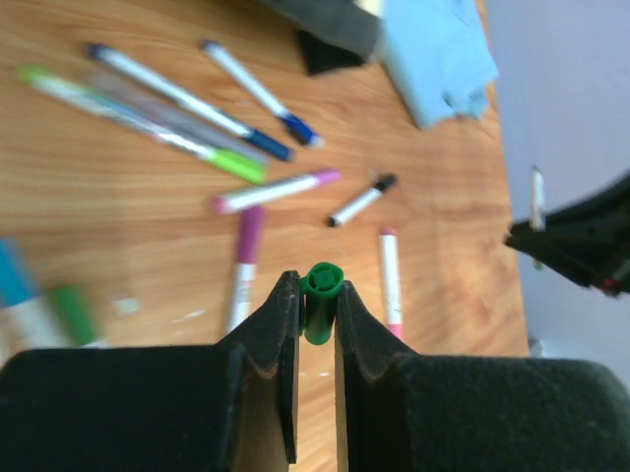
Question: Quick one: depth of the green pen cap seen at (322,293)?
Answer: 12.1 centimetres

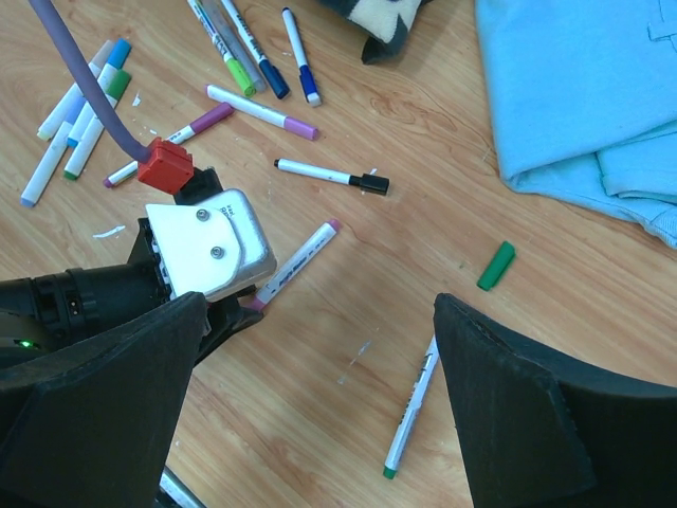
Question: Quick one: depth of the green-tipped pen seen at (412,406)?
Answer: 31.2 centimetres

